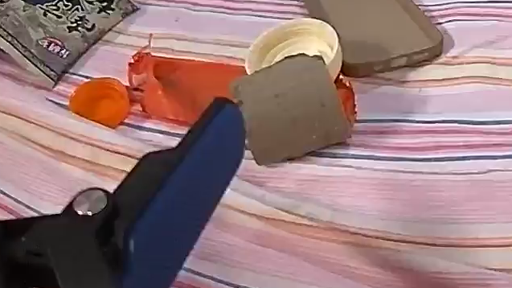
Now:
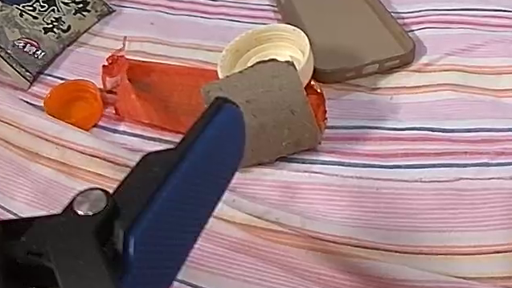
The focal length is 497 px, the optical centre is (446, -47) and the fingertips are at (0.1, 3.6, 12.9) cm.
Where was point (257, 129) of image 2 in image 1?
[287, 123]
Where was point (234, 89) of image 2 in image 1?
[262, 85]
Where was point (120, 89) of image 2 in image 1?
[146, 86]
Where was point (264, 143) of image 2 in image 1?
[295, 137]
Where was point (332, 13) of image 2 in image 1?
[358, 7]
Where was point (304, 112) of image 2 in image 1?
[333, 106]
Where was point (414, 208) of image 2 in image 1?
[444, 200]
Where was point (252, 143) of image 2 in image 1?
[276, 139]
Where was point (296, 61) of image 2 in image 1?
[325, 55]
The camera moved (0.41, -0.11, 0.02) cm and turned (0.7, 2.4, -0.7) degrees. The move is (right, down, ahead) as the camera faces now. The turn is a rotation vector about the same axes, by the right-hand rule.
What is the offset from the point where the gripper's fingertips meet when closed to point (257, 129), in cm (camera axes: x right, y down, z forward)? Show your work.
Same point in image 1: (287, 123)
Lens distortion: too large to triangulate
Depth by eye ≈ 22.7 cm
Right of the camera ≈ -9.6 cm
Down from the camera ≈ 8.9 cm
From the fingertips = (right, down, depth) − fingertips = (-9.6, 8.9, 22.7) − (0.1, 3.6, 12.9) = (-9.7, 5.3, 9.8) cm
Would the fingertips close on that exact spot? no
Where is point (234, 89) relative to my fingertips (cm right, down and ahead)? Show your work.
Same point in image 1: (262, 85)
Lens distortion: too large to triangulate
Depth by eye ≈ 23.5 cm
Right of the camera ≈ -11.0 cm
Down from the camera ≈ 7.1 cm
From the fingertips = (right, down, depth) − fingertips = (-11.0, 7.1, 23.5) − (0.1, 3.6, 12.9) = (-11.1, 3.5, 10.6) cm
Would the fingertips close on that exact spot? no
